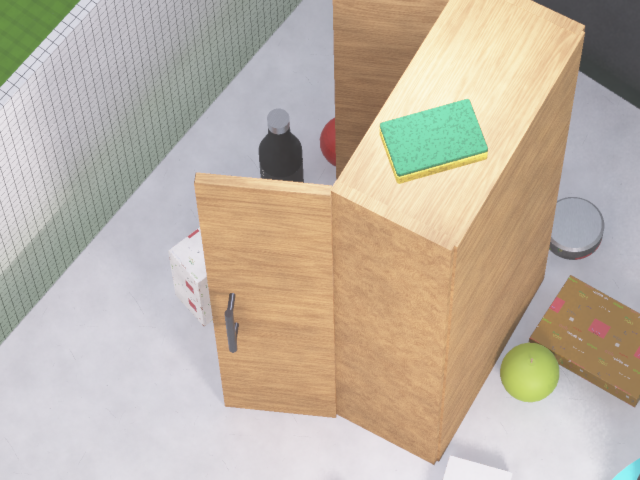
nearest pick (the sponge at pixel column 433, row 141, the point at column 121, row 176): the sponge at pixel column 433, row 141
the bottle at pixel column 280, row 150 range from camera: 3.29 m
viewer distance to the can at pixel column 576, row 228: 3.38 m
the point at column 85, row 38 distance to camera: 3.22 m
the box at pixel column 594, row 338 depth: 3.32 m
